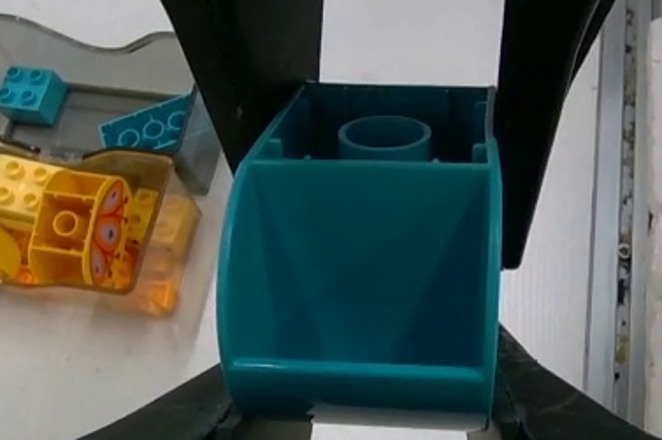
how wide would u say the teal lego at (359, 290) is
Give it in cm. Approximately 3.4 cm.
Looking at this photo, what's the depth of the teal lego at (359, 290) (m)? Approximately 0.091 m.
